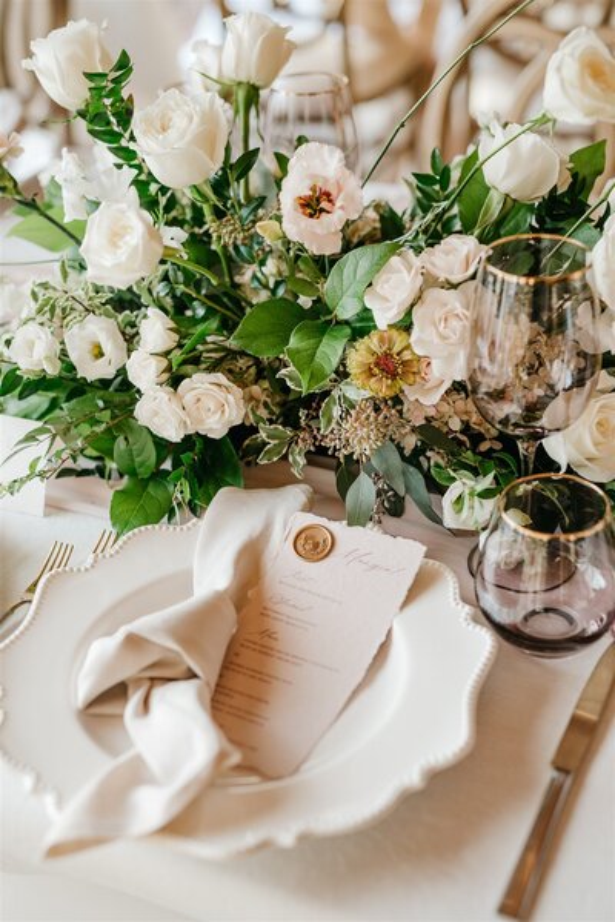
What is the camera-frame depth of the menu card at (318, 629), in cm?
83.0
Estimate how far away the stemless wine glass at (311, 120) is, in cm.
148.3
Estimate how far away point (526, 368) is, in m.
0.819
